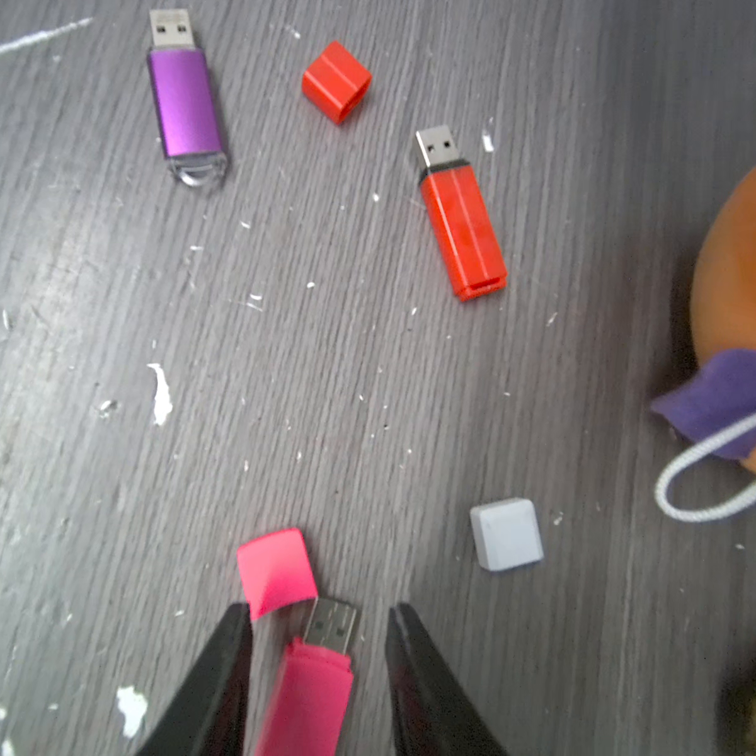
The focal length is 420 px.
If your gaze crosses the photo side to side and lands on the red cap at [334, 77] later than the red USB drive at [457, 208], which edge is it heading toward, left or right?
left
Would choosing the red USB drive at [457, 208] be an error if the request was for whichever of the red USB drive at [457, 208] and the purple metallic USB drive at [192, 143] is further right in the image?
no
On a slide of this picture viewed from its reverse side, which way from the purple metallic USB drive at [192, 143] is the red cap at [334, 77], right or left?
left
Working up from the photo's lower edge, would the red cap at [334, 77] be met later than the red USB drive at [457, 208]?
yes
